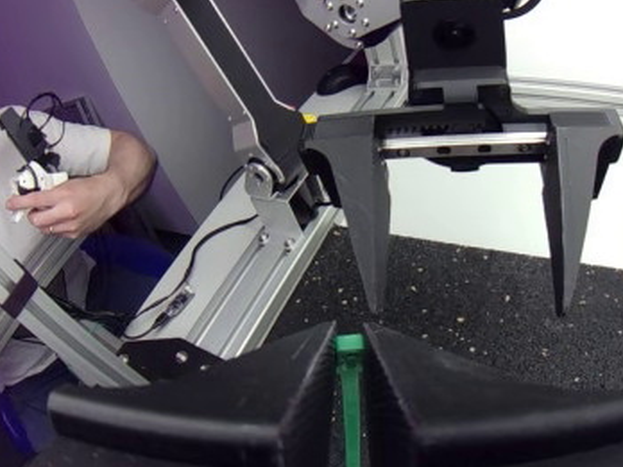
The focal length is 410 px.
Q1. From the camera, how far is pixel (42,81) (cm)?
A1. about 138.3cm

Q2. depth of pixel (509,140)
In cm, please.
A2. about 16.6cm

Q3. What's the straight distance from pixel (42,81) over to pixel (265,333) (cm)?
A3. about 164.9cm

Q4. How far apart are pixel (224,151) and pixel (267,276) in real space, point to point (cm)?
A4. about 137.0cm

Q5. Find the real distance, not the image one, between pixel (509,140) and pixel (392,181). In cm, please.
A5. about 40.7cm

Q6. What distance separates pixel (224,322) from the camera (cm)?
A6. about 44.4cm

Q7. What is the distance between the camera and pixel (265,333) (cm)?
A7. about 43.8cm

Q8. Which sits closer to the camera, pixel (392,181) or pixel (224,151), in this frame?
A8. pixel (392,181)

